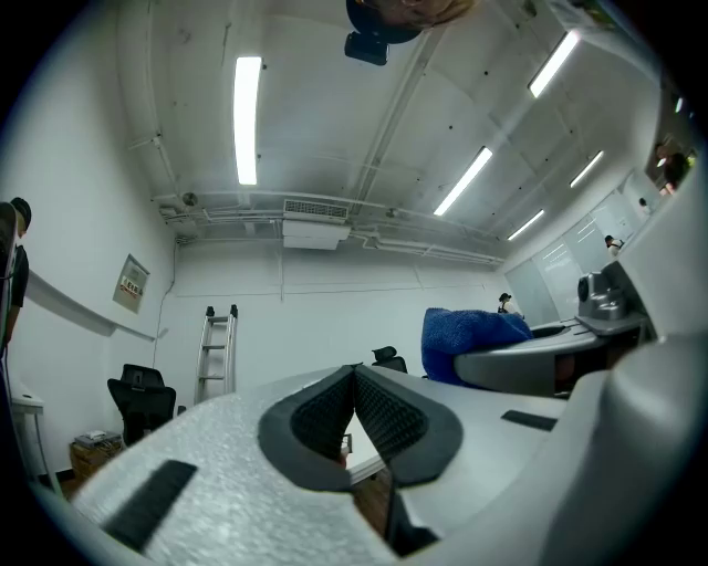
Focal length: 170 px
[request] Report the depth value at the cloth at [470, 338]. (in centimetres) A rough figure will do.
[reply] About 10 centimetres.
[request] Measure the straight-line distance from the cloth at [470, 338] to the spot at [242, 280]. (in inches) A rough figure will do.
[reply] About 112 inches.
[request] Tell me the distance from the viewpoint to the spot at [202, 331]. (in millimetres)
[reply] About 1611 millimetres.
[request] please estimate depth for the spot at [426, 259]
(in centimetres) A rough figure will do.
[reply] About 386 centimetres.
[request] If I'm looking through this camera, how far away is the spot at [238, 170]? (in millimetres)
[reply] About 1355 millimetres.
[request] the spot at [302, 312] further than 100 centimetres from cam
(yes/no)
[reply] Yes.
